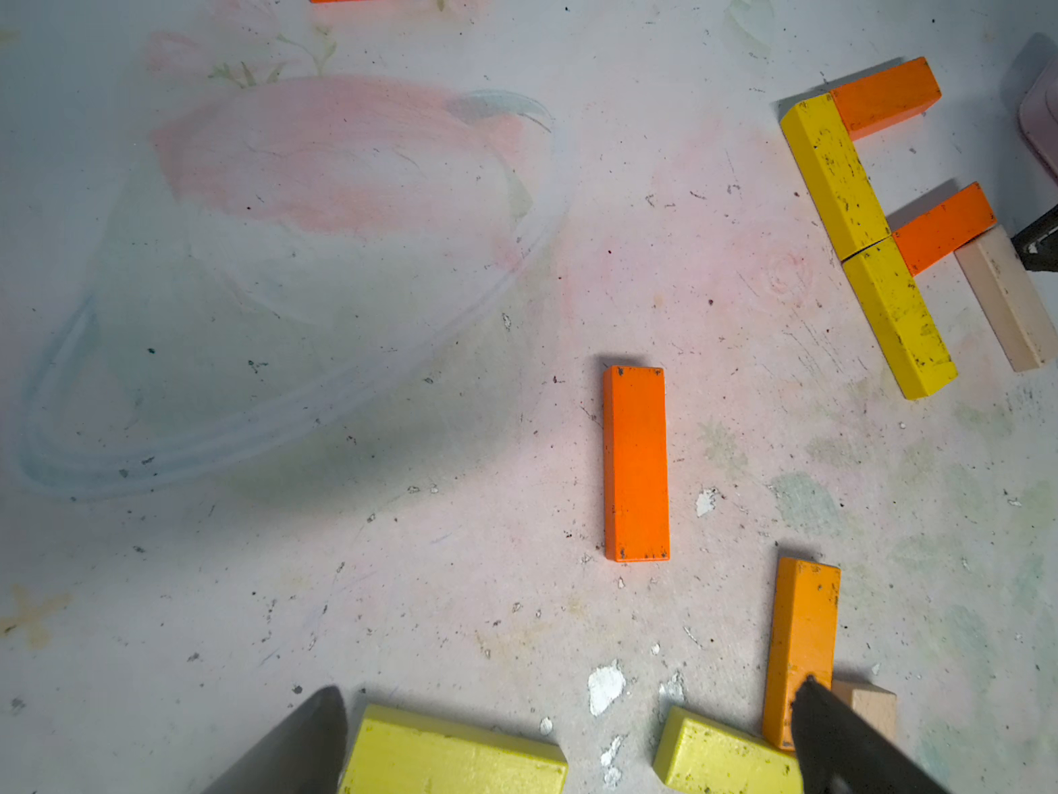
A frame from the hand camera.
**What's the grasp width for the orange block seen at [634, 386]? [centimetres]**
3.1 centimetres

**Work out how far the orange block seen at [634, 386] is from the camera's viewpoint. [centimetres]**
22.1 centimetres

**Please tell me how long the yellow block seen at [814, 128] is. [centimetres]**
8.8 centimetres

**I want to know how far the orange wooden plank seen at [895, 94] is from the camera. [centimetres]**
28.3 centimetres

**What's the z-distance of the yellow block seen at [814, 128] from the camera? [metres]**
0.265 metres

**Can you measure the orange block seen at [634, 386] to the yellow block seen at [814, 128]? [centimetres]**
18.8 centimetres

